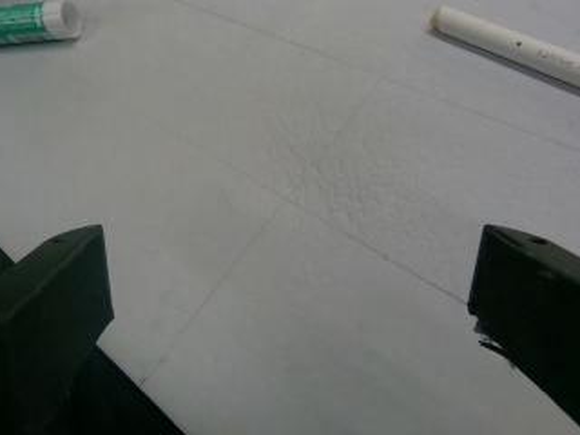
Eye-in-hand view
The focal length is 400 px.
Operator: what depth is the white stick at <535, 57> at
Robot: 21.0 cm
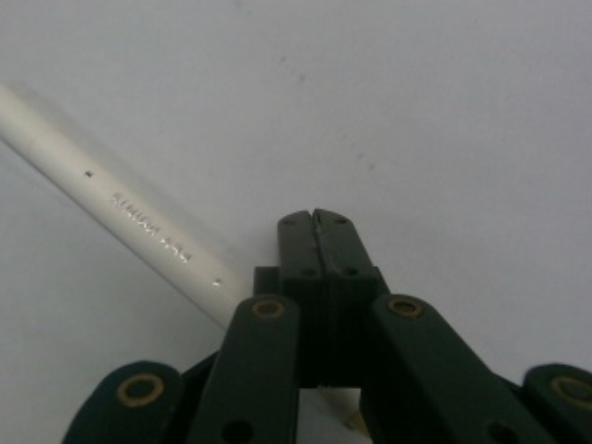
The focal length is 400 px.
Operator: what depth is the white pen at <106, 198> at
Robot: 11.5 cm
